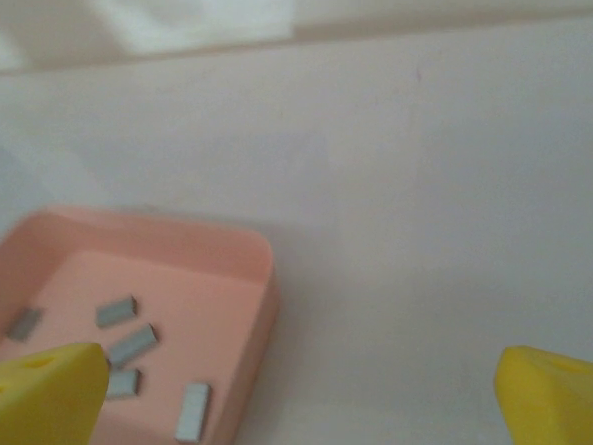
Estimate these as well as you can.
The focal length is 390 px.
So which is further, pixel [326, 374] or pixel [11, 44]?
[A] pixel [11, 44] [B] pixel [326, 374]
A
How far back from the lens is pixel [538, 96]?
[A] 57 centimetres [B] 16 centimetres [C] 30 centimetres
C
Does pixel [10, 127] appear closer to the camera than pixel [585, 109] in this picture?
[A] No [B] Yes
A
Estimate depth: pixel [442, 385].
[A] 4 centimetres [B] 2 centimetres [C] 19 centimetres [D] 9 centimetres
C
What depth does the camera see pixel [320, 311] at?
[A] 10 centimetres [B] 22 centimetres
B
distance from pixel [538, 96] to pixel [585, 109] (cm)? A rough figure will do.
3 centimetres
